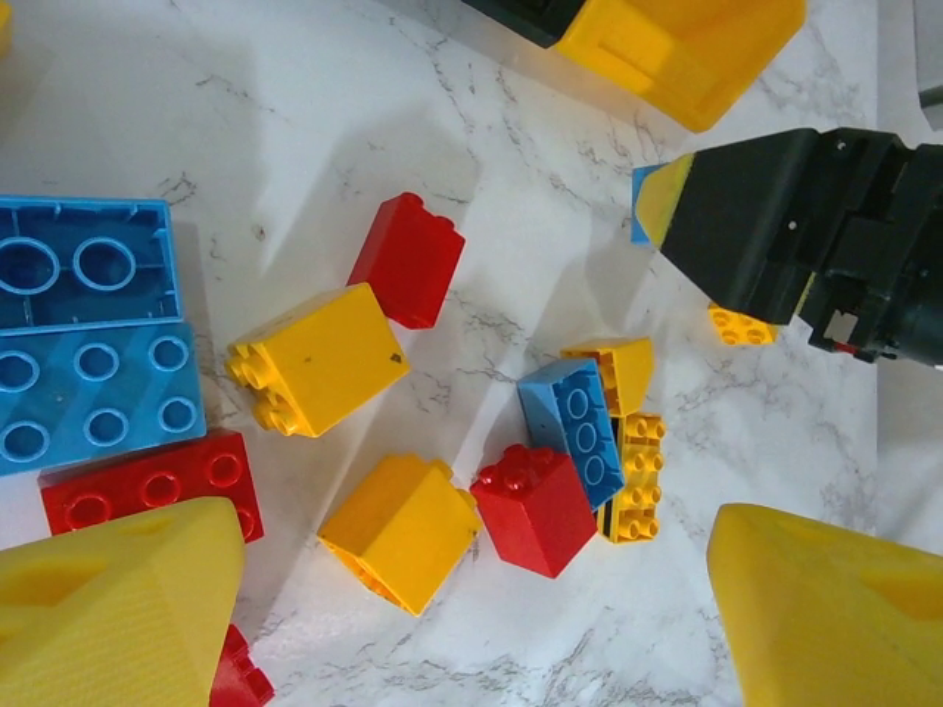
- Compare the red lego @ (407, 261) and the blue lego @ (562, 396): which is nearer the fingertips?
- The red lego.
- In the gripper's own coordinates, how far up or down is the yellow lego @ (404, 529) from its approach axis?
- Down by 2.6 inches.
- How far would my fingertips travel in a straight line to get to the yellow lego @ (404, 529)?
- About 3.7 inches.
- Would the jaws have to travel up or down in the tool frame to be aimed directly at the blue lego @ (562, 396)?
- Down.
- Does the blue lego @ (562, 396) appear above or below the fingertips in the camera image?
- Above.
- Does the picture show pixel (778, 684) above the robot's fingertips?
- No.
